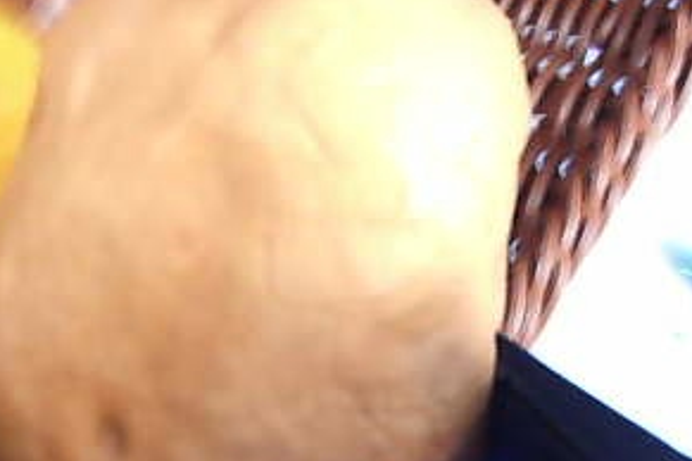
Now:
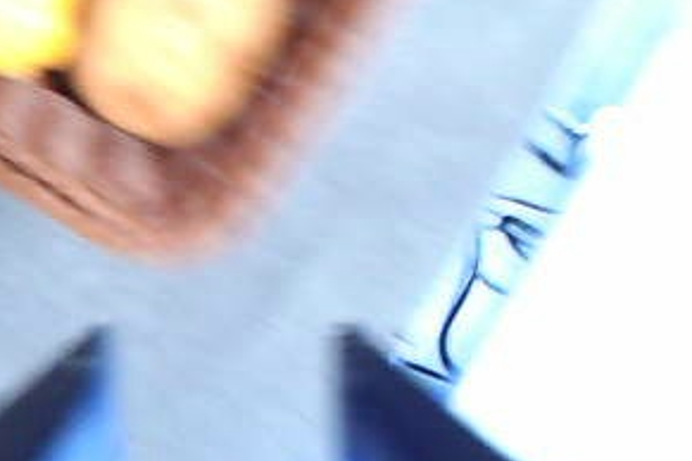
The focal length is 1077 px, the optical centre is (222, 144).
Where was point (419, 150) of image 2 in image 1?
hidden
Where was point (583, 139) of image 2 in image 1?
hidden
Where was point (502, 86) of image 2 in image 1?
hidden
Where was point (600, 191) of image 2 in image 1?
hidden
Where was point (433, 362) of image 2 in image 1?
out of view
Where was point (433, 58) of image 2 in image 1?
hidden
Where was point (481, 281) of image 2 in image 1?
out of view
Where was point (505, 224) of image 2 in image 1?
hidden
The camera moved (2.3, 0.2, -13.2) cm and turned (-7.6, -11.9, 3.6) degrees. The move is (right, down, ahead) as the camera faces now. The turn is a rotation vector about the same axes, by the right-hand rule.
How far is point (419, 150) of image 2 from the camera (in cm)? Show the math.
Same point in image 1: hidden, so can't triangulate
Depth ≈ 47.5 cm
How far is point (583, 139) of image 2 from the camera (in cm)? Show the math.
Same point in image 1: hidden, so can't triangulate
Depth ≈ 49.7 cm
